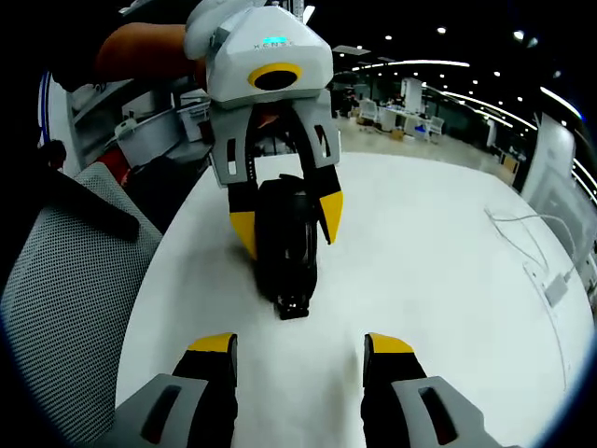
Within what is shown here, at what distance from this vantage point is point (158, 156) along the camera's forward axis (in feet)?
2.826

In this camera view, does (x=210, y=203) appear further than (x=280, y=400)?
Yes

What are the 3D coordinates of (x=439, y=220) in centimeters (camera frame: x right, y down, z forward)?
(21.3, -2.5, 24.8)

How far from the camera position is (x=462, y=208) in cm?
27.7

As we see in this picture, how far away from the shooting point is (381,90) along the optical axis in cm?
376.6

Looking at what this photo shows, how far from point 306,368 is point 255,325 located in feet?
0.186

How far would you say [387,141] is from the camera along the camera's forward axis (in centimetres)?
315.0

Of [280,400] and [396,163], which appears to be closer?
[280,400]

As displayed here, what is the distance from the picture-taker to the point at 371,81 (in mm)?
3673

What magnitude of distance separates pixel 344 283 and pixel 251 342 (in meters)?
0.101

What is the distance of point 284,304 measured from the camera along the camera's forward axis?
0.510 feet

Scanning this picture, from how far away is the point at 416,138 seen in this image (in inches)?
137.58

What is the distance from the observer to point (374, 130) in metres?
3.749

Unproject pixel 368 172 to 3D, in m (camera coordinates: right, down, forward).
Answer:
(0.142, -0.135, 0.378)

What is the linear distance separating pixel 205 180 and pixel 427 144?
4.577 meters

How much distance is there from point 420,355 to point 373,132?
4.451m

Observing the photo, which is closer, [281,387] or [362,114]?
[281,387]

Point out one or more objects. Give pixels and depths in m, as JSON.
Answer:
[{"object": "tape measure", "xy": [287, 247], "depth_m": 0.137}]
